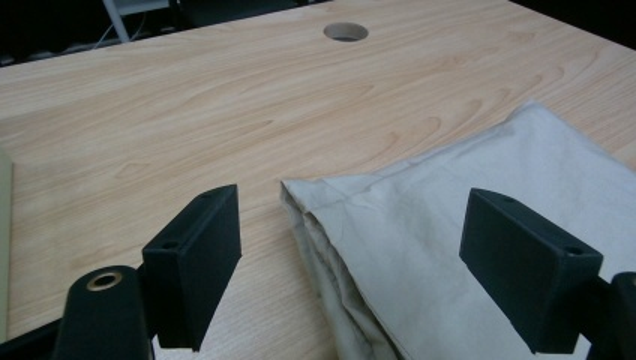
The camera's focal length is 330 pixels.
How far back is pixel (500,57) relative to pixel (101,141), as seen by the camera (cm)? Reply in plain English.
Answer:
The camera's distance to pixel (500,57) is greater than its distance to pixel (101,141) by 9.5 cm.
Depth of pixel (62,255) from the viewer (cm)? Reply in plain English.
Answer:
Pixel (62,255) lies at roughly 17.1 cm from the camera.
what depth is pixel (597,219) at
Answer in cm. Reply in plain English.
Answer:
From the lens, pixel (597,219) is about 16.0 cm away.
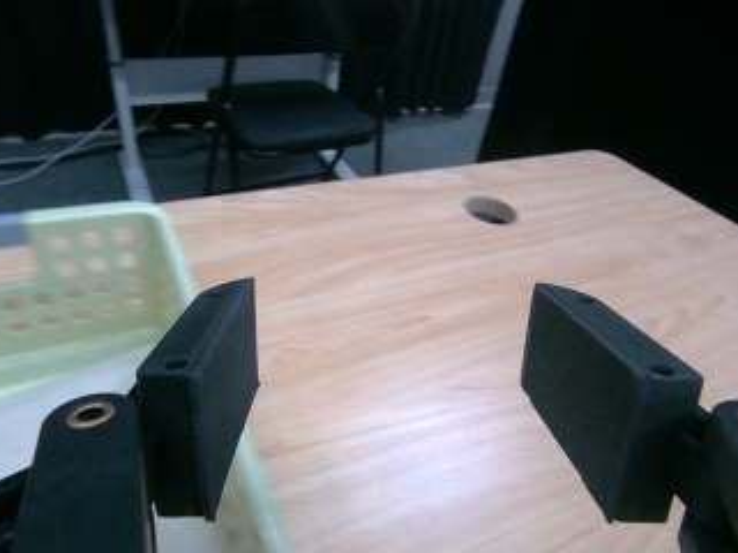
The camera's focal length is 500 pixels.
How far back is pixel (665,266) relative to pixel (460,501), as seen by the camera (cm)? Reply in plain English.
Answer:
The camera's distance to pixel (665,266) is greater than its distance to pixel (460,501) by 19.9 cm.
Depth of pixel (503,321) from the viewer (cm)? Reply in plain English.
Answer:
Pixel (503,321) lies at roughly 35.6 cm from the camera.
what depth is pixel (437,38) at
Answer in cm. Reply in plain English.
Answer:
From the lens, pixel (437,38) is about 232.3 cm away.
